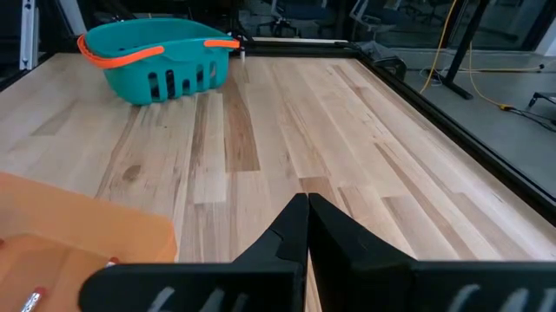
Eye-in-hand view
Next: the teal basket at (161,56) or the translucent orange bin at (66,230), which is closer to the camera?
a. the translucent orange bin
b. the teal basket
a
